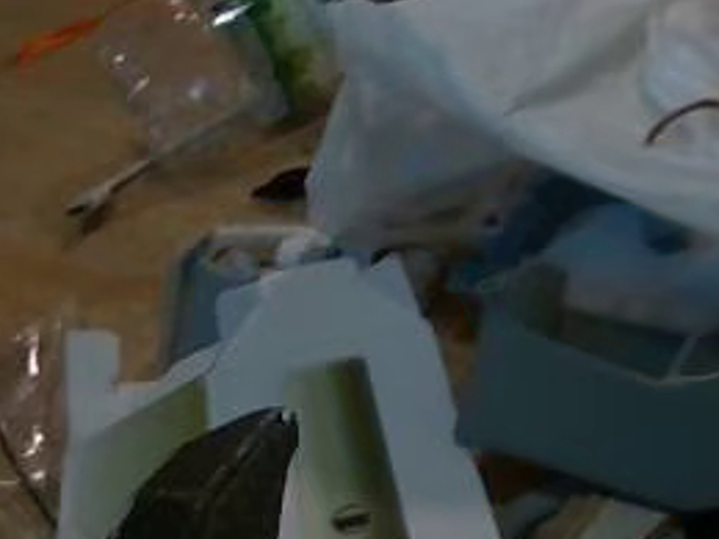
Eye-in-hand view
what is distance of the spot at (145, 275) to the camera
I need it in centimetres. Roughly is fine. -> 42 cm
what is distance of the spot at (410, 15) to the camera
I need it in centimetres. Roughly is fine. -> 28 cm
what is distance of the spot at (64, 310) to the camera
I need it in centimetres. Roughly is fine. -> 40 cm
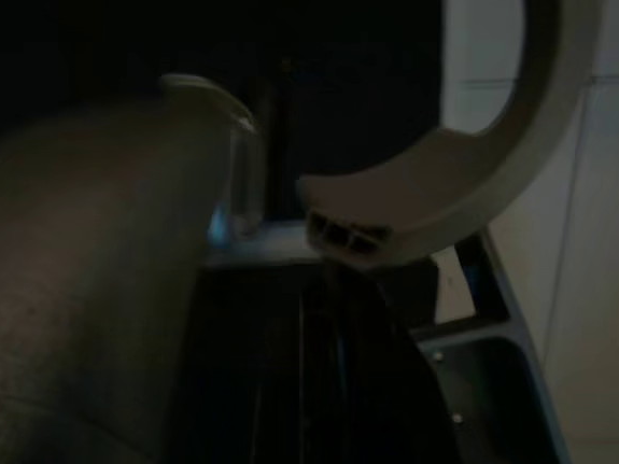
what is distance of the spot at (570, 65) to the camera
I need it in centimetres. Roughly is fine. -> 7 cm
what is distance of the spot at (532, 380) to the camera
I need it in centimetres. Roughly is fine. -> 11 cm
what is distance of the spot at (530, 361) to the camera
I need it in centimetres. Roughly is fine. -> 11 cm
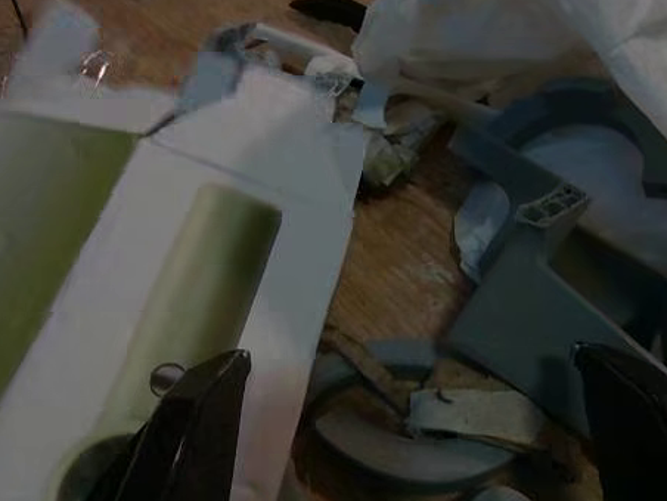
what is distance of the spot at (589, 411) to the camera
I need it in centimetres. Roughly is fine. -> 10 cm
what is distance of the spot at (226, 345) to the camera
I need it in centimetres. Roughly is fine. -> 13 cm
what is distance of the spot at (509, 201) to the camera
I need it in centimetres. Roughly is fine. -> 15 cm
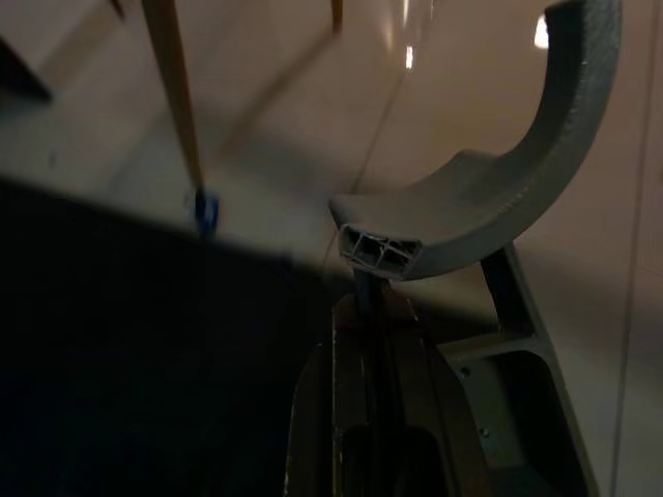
what is distance of the spot at (411, 314) to the camera
I need it in centimetres. Roughly is fine. -> 9 cm
what is distance of the spot at (300, 399) to the camera
I need it in centimetres. Roughly is fine. -> 8 cm
what is distance of the spot at (479, 159) to the camera
I need it in centimetres. Roughly is fine. -> 11 cm
